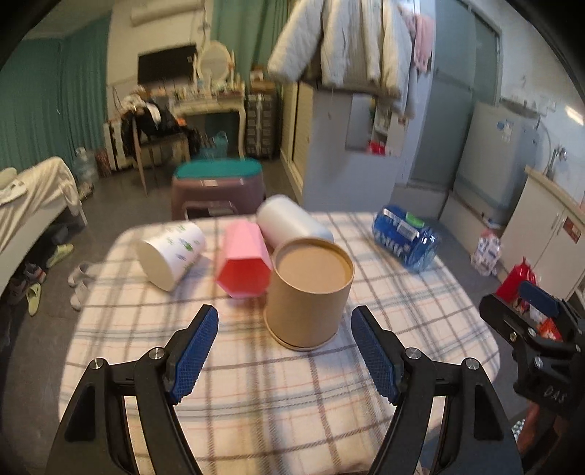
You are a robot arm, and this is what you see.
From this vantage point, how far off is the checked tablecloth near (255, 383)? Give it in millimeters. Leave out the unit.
185

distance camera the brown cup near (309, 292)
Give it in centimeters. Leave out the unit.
16.8

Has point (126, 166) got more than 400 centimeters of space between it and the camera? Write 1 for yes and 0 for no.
0

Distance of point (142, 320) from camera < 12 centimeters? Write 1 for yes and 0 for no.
0

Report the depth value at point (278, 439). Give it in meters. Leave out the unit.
0.142

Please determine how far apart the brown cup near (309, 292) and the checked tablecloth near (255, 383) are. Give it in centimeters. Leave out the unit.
10.6

